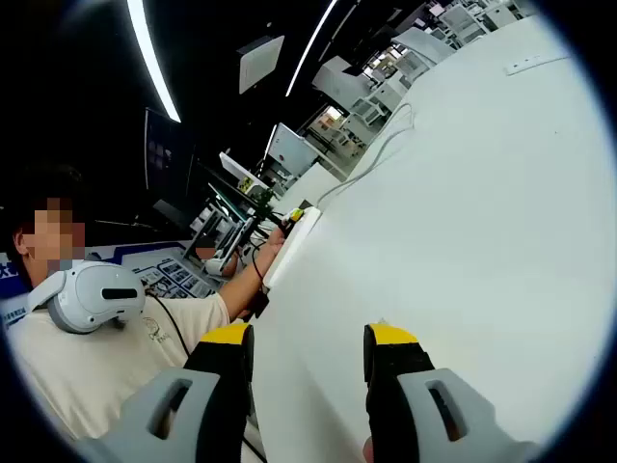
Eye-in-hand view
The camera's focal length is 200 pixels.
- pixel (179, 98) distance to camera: 187.5 centimeters.
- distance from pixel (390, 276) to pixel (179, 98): 313.5 centimeters.
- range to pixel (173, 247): 438.7 centimeters.
